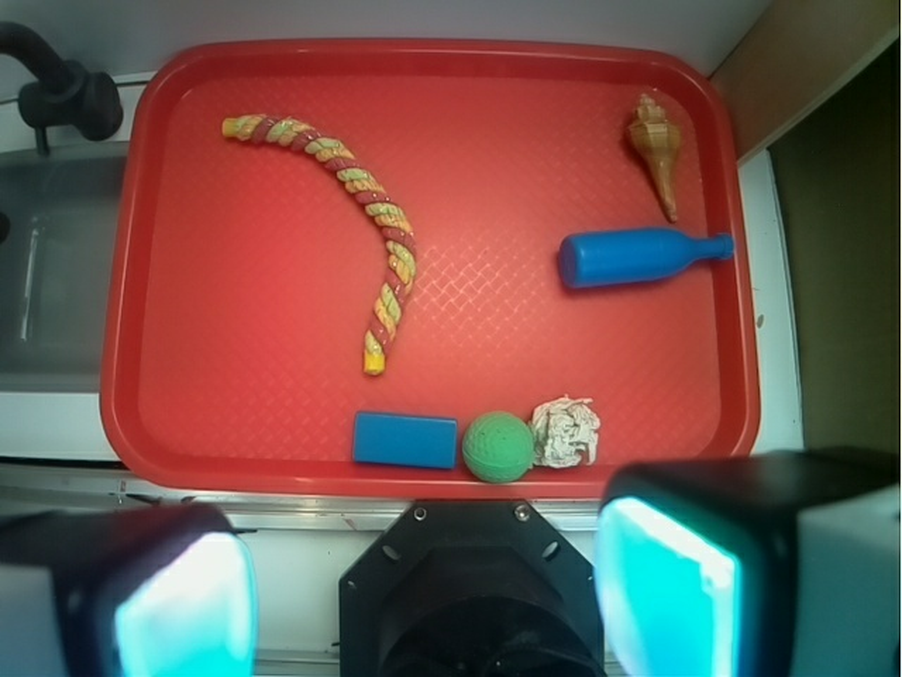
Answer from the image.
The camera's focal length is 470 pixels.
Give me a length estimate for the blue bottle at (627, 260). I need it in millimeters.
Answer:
117 millimeters.
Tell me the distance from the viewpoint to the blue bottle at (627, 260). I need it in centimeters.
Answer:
28.3 centimeters.
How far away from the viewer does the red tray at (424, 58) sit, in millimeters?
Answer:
311 millimeters.
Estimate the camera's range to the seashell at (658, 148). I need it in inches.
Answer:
11.7 inches.
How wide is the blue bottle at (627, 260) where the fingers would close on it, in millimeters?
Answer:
33 millimeters.
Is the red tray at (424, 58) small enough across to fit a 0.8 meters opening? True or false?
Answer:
True.
